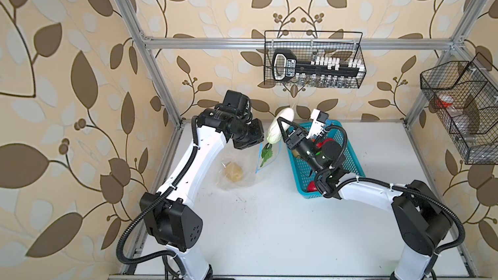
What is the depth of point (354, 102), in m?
1.176
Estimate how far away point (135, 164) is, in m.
0.923
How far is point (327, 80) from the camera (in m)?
0.890
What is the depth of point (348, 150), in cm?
99.3
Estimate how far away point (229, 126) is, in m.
0.564
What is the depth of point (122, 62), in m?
0.843
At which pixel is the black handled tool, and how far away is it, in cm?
(285, 67), 85.3 cm
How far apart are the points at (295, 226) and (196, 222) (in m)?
0.472
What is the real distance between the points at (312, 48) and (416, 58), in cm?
44.3
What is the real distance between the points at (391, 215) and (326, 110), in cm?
77.4
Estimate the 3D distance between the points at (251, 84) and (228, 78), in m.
0.103
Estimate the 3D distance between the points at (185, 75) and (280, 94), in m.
0.428
